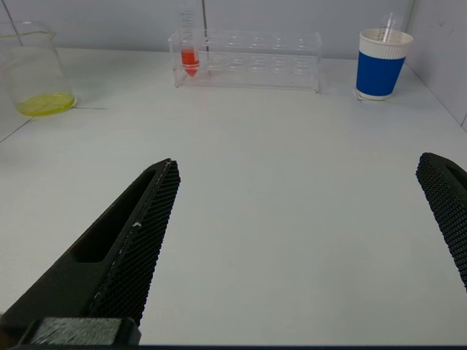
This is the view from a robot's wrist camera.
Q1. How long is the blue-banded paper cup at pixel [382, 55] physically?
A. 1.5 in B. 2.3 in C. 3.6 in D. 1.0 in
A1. C

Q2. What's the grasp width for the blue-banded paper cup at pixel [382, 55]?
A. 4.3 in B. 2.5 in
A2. B

